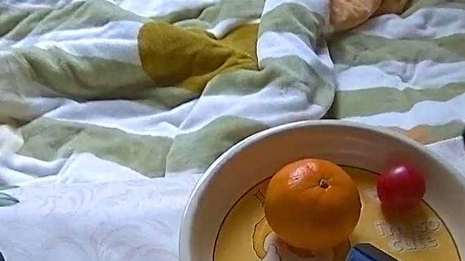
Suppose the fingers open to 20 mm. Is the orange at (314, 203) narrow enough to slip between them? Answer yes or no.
No

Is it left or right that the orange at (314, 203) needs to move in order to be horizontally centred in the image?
left

